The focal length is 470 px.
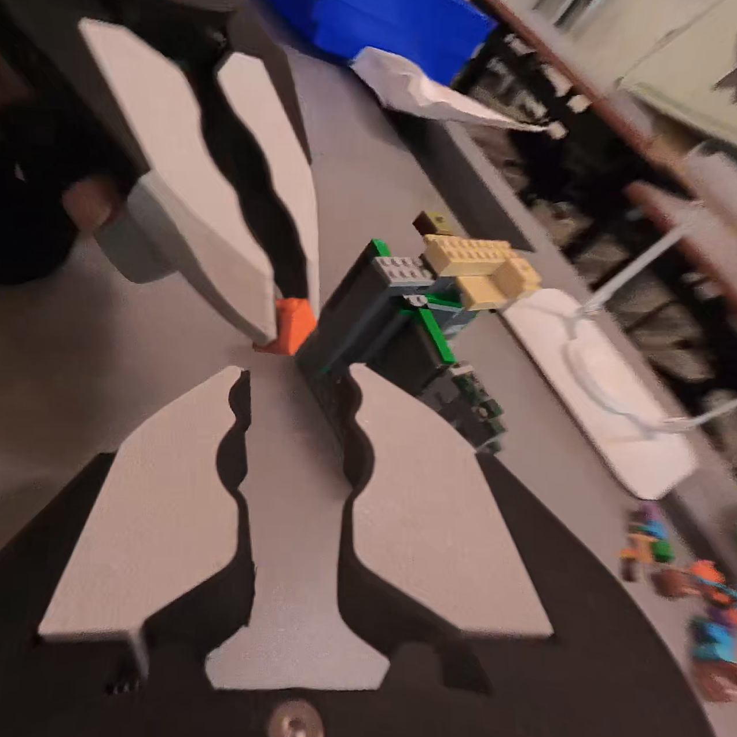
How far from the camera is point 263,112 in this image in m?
0.16

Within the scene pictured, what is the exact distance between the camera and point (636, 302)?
3.32 meters

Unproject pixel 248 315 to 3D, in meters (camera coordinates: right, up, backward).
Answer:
(-0.036, 0.015, -0.135)

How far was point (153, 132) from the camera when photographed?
0.12 m

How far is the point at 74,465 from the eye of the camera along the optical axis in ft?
0.56

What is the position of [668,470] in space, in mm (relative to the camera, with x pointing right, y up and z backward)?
(265, -95, -465)

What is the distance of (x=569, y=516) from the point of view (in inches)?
13.52

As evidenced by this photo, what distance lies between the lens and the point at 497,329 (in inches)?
17.69

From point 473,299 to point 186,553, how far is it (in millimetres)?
208

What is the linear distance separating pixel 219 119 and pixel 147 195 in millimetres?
47

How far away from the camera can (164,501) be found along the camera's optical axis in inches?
2.99

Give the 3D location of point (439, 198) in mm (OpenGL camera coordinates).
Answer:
(73, 189, -559)

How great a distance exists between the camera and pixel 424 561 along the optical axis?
72 mm

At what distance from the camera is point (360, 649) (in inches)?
7.72
